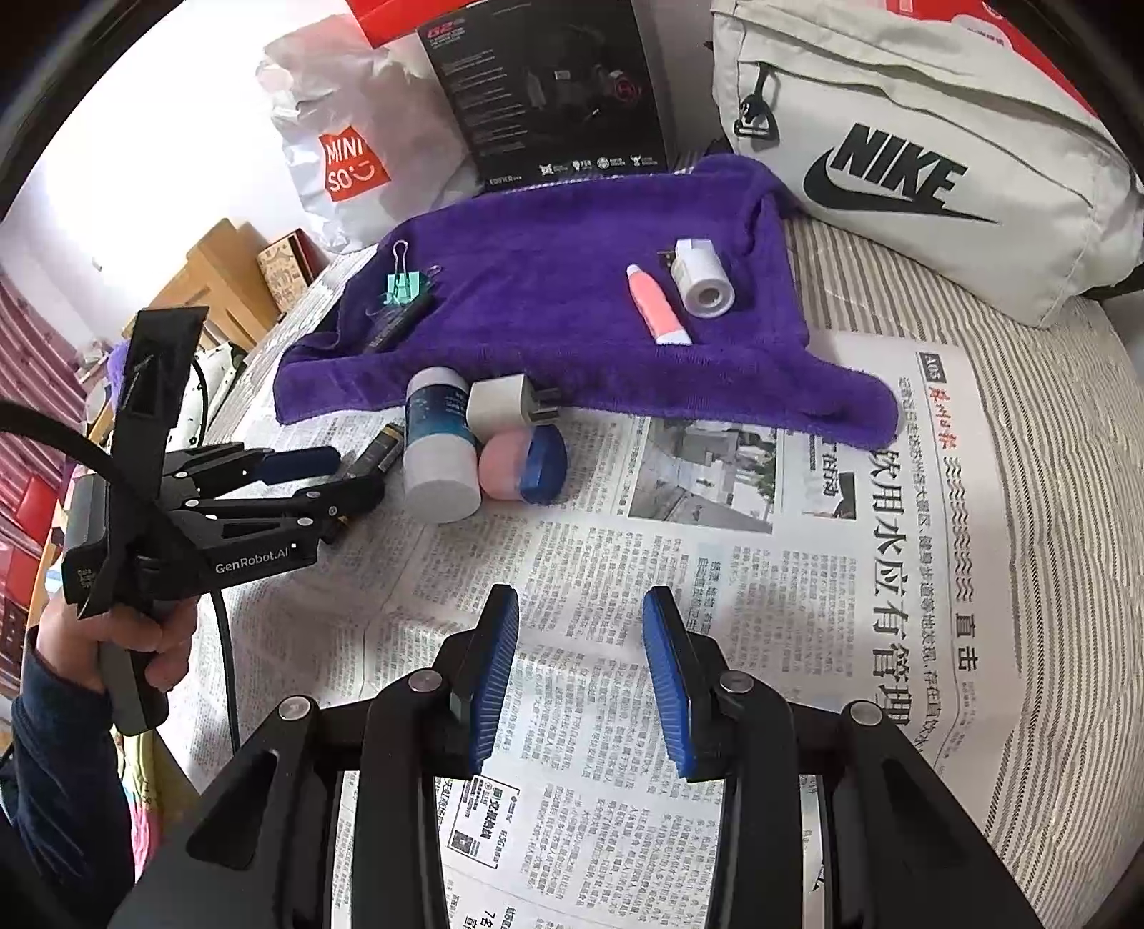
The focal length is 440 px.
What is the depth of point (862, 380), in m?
0.152
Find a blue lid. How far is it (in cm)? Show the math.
Position in the image: (545, 466)
Edges: (535, 503), (556, 428)
Apparent span = √((556 − 535)² + (503 − 428)²) = 78 px
Actual span ≈ 3.6 cm
Distance = focal length × actual span ÷ apparent span = 440 × 3.6 ÷ 78 = 20.3 cm
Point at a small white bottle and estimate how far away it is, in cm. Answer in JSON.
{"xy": [442, 485], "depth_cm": 18.4}
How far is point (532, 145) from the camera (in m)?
0.355
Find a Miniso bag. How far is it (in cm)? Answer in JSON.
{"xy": [371, 136], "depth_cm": 28.8}
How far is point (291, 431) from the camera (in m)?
0.286
